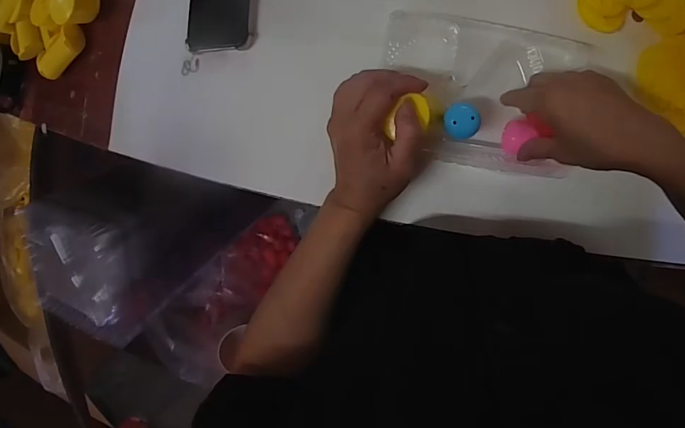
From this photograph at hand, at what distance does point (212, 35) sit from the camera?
15.88 inches

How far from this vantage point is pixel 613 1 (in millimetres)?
309

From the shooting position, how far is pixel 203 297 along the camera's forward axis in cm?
112.0

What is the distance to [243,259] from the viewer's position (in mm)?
1129

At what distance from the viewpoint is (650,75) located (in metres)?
0.327

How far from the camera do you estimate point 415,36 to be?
14.45 inches

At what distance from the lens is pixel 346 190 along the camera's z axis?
370 millimetres
